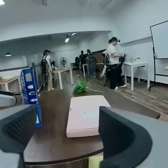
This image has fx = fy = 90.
Estimate the distance from the camera to the folder seen at [87, 121].
=> about 0.41 metres
Depth to the spot at pixel [84, 47], please.
=> about 5.35 metres
What's the range from the camera to the spot at pixel [62, 139]?
=> about 0.36 metres
